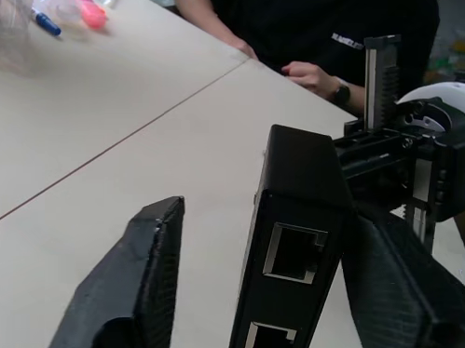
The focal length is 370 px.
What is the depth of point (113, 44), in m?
0.498
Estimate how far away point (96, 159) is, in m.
0.307
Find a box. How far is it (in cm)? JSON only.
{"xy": [293, 264], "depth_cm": 8.9}
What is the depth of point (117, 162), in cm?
31.8
